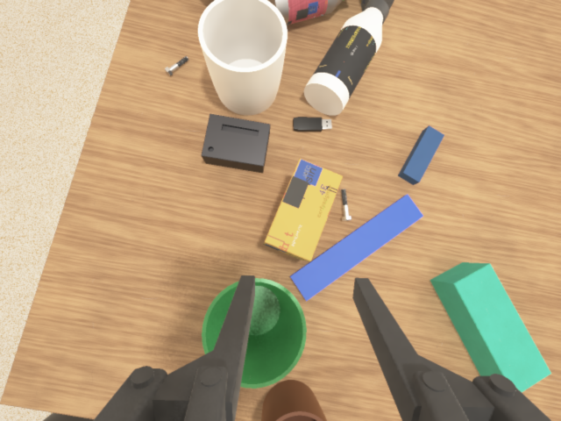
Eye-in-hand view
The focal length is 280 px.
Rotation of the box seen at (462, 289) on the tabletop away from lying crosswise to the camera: 64 deg
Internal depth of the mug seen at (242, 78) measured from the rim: 8.2 centimetres
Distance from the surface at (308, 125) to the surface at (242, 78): 10.5 centimetres
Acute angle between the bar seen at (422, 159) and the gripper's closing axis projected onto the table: 60 deg
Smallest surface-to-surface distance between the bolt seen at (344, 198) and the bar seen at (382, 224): 1.3 centimetres
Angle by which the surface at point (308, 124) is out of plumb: 88 deg
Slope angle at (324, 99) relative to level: 90 deg
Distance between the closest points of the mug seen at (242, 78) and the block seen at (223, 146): 1.6 centimetres
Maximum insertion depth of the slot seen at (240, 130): 0.4 centimetres
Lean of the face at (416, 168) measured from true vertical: 90 deg
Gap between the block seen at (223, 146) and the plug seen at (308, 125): 2.9 centimetres
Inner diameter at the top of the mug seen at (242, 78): 7.4 centimetres
